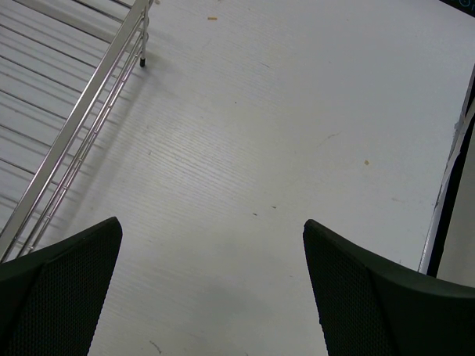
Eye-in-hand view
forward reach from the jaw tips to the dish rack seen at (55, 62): 231 millimeters
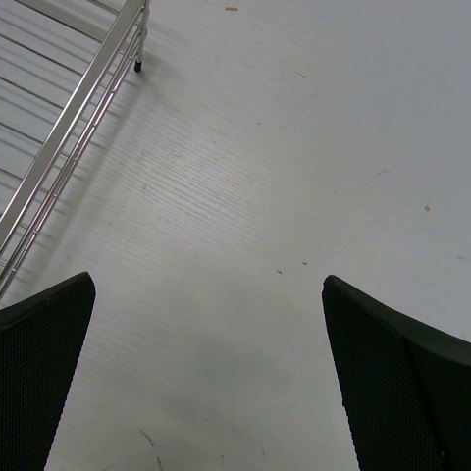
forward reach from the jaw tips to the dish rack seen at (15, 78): 212 millimeters
